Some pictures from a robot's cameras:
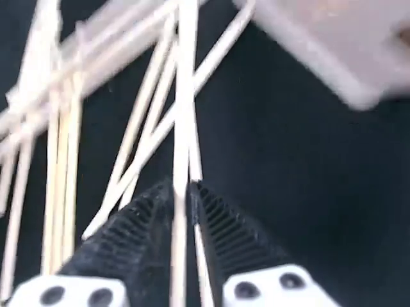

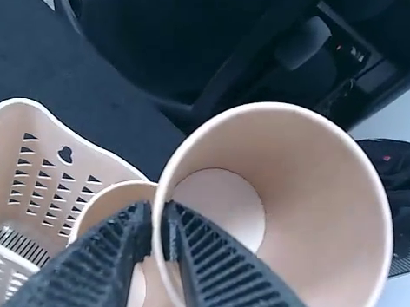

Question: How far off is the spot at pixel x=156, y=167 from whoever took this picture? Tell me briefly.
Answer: Looks like 413 millimeters.

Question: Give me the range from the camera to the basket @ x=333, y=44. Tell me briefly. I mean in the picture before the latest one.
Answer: Looks like 200 millimeters.

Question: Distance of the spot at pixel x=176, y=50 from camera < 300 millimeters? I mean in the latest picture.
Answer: no

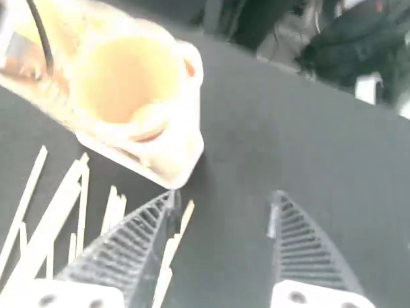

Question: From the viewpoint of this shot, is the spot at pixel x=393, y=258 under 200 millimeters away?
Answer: no

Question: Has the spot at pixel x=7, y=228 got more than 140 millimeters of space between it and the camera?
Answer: yes

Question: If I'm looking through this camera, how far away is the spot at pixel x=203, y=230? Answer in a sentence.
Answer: Its depth is about 319 millimeters.

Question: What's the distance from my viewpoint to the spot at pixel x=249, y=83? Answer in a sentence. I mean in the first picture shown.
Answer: I'd estimate 200 millimeters.

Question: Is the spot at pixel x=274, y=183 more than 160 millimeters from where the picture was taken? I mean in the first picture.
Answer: yes

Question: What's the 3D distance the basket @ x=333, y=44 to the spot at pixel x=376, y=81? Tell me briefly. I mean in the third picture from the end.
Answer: Estimated: 41 millimeters.

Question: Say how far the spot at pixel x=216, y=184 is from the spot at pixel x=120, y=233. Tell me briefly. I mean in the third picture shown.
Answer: roughly 243 millimeters

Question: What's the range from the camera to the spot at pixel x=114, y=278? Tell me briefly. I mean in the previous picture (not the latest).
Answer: Somewhere near 93 millimeters.

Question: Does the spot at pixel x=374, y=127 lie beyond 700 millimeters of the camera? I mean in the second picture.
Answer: yes

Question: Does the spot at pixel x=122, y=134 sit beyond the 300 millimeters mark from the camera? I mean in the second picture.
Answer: yes

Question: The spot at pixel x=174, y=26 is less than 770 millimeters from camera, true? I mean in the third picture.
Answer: yes

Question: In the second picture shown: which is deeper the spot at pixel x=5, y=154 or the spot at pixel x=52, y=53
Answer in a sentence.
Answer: The spot at pixel x=52, y=53, it's more distant.

